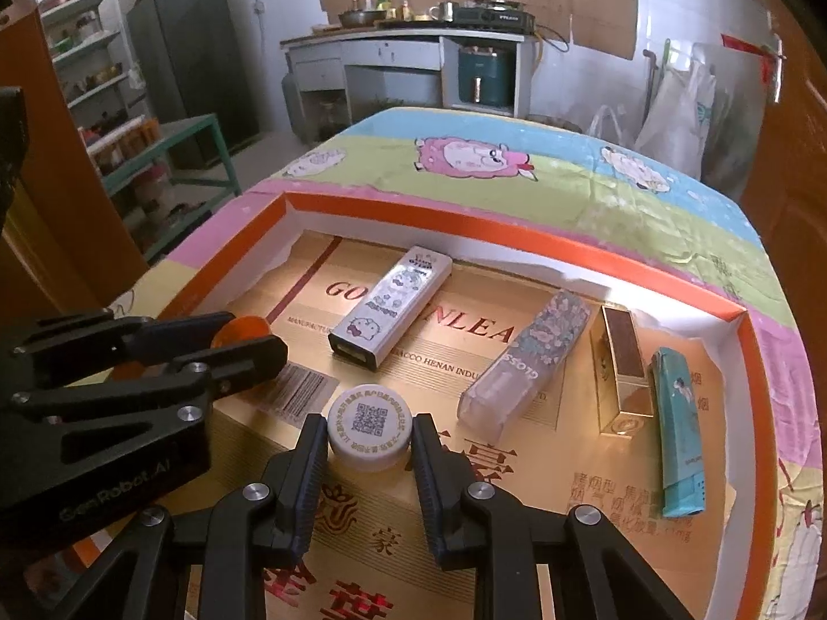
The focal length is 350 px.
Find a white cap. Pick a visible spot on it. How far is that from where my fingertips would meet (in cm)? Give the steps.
Where the fingertips would meet: pixel (375, 430), depth ≈ 12.9 cm
White cap: pixel (370, 422), depth ≈ 11.6 cm
Ahead = object depth - fingertip depth = 11.6 - 12.9 = -1.3 cm
Right of the fingertips ≈ -0.2 cm
Down from the fingertips ≈ -0.6 cm
Total distance = √(ahead² + right² + down²) = √((-1.3)² + (-0.2)² + (-0.6)²) = 1.4 cm
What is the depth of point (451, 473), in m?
0.085
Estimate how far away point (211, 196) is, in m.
1.568
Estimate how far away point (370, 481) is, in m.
0.120
